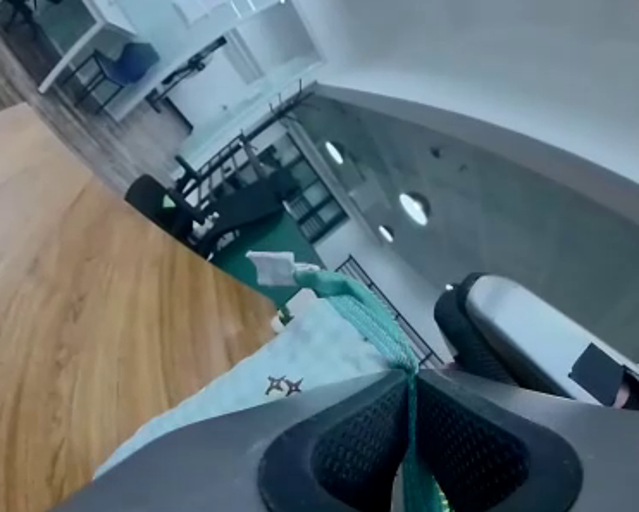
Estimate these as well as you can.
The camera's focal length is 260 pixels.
camera range to the spot at pixel (360, 188) (metres): 6.44
camera range to the spot at pixel (303, 118) (metres): 5.71
camera range to the spot at pixel (517, 324) (metres): 0.08
camera range to the spot at pixel (381, 185) (metres): 6.38
camera range to the spot at pixel (228, 37) (metres): 4.51
camera range to the spot at pixel (243, 164) (metres): 2.78
the spot at pixel (438, 126) observed depth (metres): 1.57
estimated 3D distance, the spot at pixel (303, 118) to the spot at pixel (517, 324) (metres): 6.48
